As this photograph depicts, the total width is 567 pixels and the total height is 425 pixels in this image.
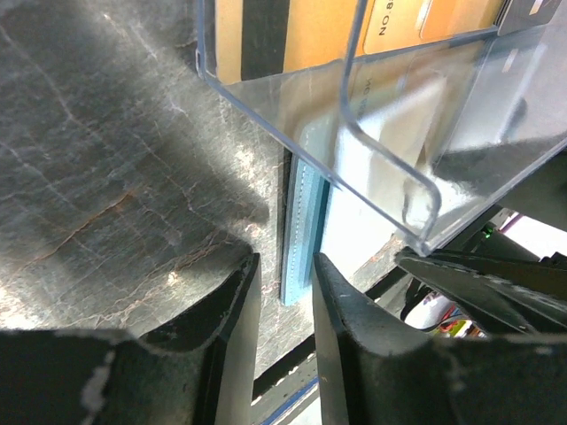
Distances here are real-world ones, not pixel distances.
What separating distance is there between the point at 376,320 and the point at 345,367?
2.4 centimetres

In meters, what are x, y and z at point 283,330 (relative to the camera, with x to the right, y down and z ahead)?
(0.000, 0.067, 0.216)

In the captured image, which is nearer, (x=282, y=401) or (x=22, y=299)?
(x=22, y=299)

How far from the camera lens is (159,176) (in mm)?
97

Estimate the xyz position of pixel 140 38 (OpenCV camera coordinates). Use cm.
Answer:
(-2.8, -3.4, 7.5)

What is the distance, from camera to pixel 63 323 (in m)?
0.10

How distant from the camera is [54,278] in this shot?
0.10 metres

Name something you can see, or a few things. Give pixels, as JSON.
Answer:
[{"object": "orange-gold card", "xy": [316, 35]}]

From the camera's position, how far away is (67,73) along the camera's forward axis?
7.1 centimetres

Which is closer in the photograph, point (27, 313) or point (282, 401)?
point (27, 313)

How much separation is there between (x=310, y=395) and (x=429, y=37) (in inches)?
11.90

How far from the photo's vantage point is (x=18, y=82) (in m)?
0.07

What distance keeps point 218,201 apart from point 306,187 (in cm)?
3.7

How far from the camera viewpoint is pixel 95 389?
31 mm

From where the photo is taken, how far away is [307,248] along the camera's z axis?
168 millimetres

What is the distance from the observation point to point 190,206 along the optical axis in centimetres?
11.1

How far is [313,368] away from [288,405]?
1.53 inches

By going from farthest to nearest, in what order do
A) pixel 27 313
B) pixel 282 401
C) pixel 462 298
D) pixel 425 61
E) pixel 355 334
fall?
pixel 282 401 → pixel 462 298 → pixel 425 61 → pixel 27 313 → pixel 355 334
